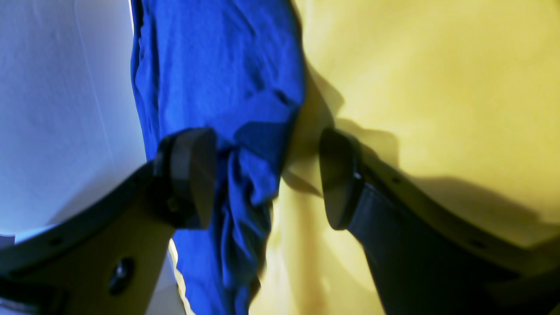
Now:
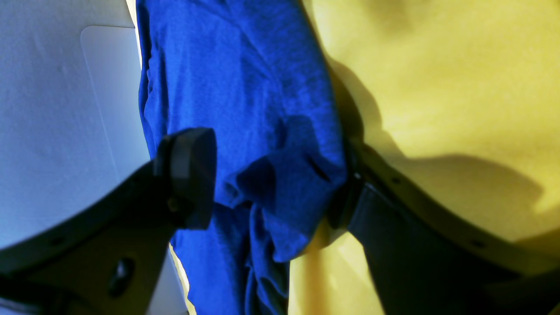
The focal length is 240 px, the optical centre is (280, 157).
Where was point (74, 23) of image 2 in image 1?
out of view
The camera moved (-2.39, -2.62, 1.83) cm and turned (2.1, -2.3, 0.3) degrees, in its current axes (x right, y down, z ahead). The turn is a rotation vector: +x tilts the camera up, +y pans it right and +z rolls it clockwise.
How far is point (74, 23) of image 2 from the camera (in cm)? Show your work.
Match in image 1: out of view, so can't triangulate
Estimated depth ≈ 44.1 cm
